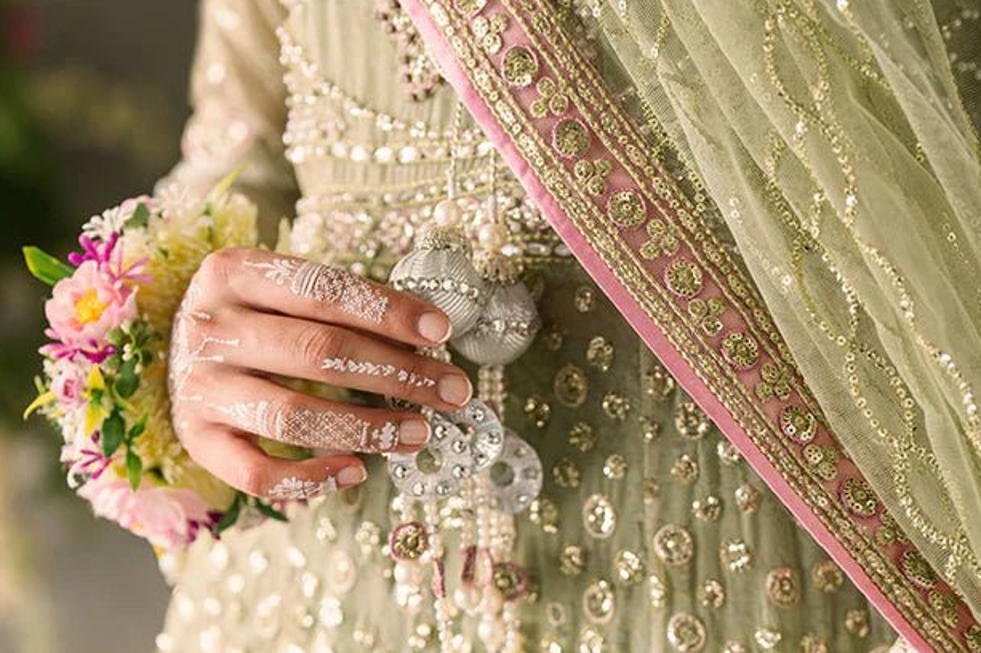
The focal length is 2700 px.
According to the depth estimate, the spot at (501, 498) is 0.941 m from the camera.
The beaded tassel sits 0.920 m from the camera.
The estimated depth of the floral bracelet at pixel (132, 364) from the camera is 0.956 m.
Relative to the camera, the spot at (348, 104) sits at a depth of 0.976 m.
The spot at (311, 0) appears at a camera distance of 0.984 m.
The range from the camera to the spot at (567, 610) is 0.950 m.
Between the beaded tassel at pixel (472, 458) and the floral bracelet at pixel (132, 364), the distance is 0.132 m.
